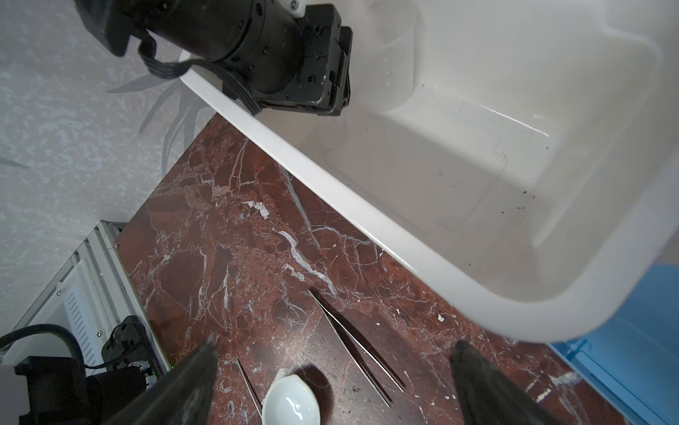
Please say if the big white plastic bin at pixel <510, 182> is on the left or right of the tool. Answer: right
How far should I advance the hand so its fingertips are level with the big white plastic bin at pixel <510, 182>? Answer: approx. 17.9cm
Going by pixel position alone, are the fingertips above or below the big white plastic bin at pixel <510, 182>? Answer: below
